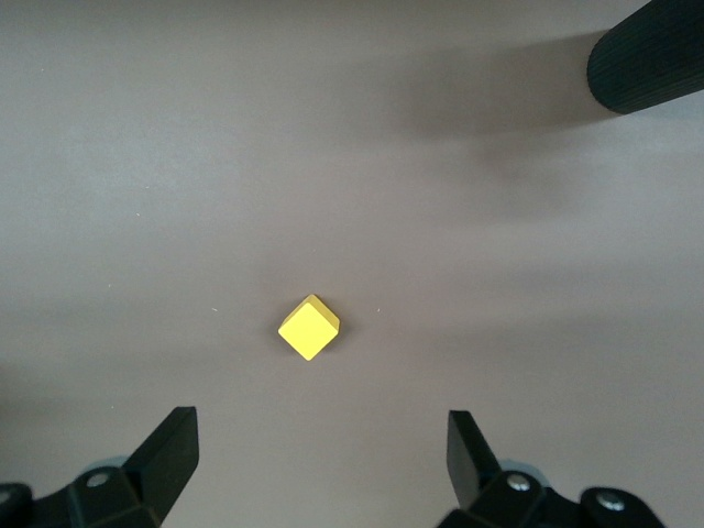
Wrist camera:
Operator: Need to know the nearer one: the point at (639, 509) or the point at (356, 444).
Robot: The point at (639, 509)
